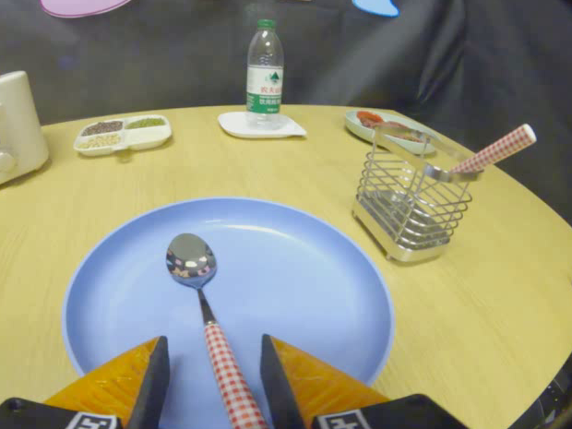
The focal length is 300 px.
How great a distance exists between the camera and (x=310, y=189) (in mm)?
358

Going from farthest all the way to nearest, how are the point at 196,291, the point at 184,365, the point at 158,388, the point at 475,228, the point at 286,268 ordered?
the point at 475,228 > the point at 286,268 > the point at 196,291 > the point at 184,365 > the point at 158,388

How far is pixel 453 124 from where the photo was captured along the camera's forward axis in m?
0.980

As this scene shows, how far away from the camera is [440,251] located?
270mm

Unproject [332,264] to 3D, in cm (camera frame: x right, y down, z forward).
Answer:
(3.8, 4.4, 23.3)

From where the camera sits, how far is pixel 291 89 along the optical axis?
743 mm

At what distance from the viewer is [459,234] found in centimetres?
32.2

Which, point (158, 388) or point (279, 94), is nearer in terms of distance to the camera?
point (158, 388)

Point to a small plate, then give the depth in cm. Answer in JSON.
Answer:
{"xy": [384, 125], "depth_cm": 26.7}

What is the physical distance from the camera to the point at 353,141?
0.533 metres

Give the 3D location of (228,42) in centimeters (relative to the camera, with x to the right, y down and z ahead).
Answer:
(-11.2, -47.9, 61.3)

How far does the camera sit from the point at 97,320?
15.2cm

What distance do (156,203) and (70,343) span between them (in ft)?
0.664

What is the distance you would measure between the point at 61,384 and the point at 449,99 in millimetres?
1245

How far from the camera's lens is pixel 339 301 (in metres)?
0.206

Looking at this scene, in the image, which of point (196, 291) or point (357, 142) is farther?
point (357, 142)

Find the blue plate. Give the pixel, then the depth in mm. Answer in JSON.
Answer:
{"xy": [306, 284], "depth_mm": 219}

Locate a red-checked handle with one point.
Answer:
(494, 148)

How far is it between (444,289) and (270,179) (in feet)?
0.797

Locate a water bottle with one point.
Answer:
(265, 74)

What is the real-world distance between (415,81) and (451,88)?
0.188 metres

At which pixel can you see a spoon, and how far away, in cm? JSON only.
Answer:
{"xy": [206, 312], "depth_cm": 18.0}

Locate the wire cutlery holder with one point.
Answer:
(411,201)
